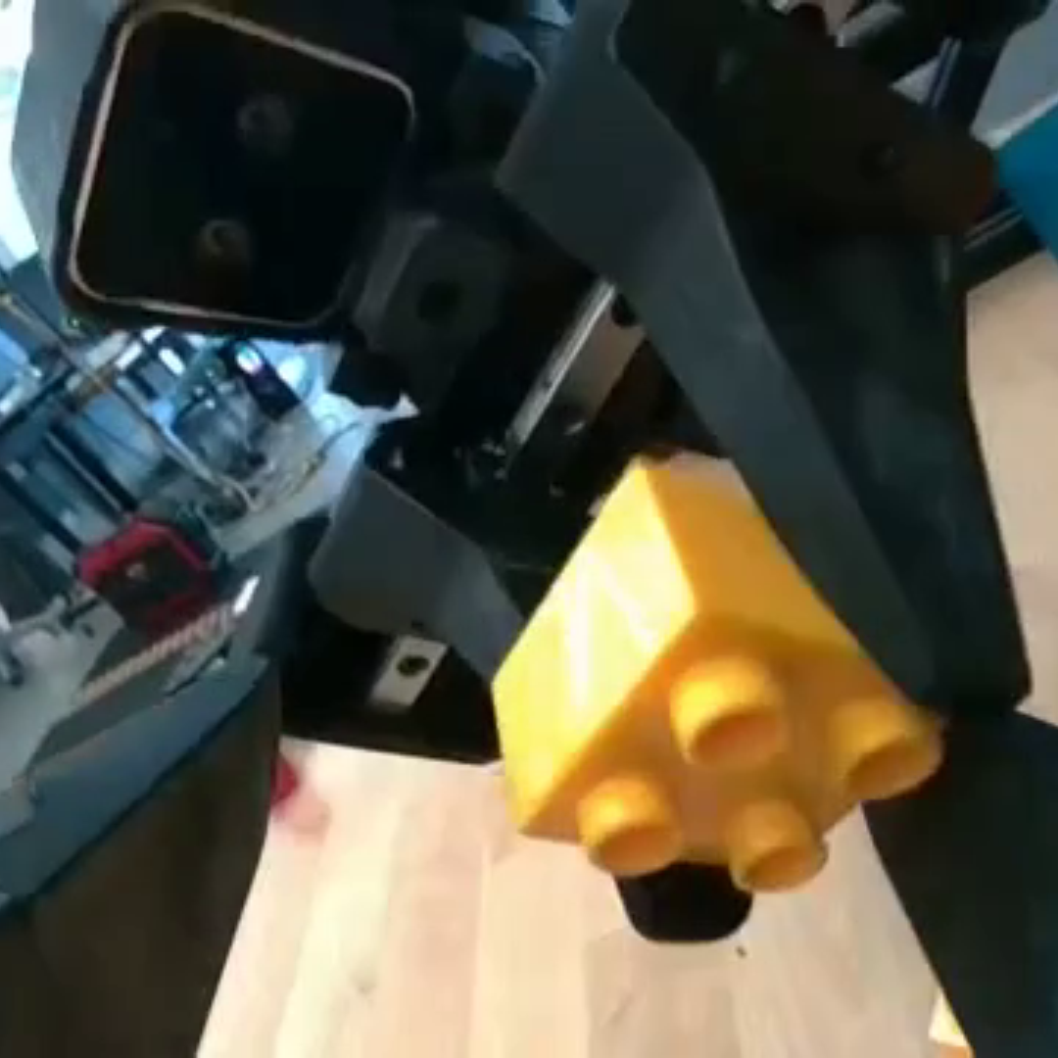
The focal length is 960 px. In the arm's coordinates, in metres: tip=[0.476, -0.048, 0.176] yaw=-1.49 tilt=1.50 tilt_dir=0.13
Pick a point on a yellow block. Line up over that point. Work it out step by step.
Yellow block: pixel (706, 724)
Spot straight below the gripper: below the picture
Error right in the picture ≈ 0.017 m
Error up in the picture ≈ -0.031 m, ignoring height (the point only appears above the landing spot because of the viewpoint)
Picture right, in the arm's axes = (cos(yaw), sin(yaw)) = (cos(-1.49), sin(-1.49)) = (0.081, -0.997)
Picture up, in the arm's axes = (-sin(yaw), cos(yaw)) = (0.997, 0.081)
Move = error right * picture right + error up * picture up = 0.017 * (0.081, -0.997) + (-0.031) * (0.997, 0.081) = (-0.030, -0.019) m
Target = tip + move = (0.476, -0.048) + (-0.030, -0.019) = (0.446, -0.067) m
Length of the move = sqrt((-0.030)^2 + (-0.019)^2) = 0.036 m
Lined up before the move (within 0.02 m)? 0.036 >= 0.02, so no
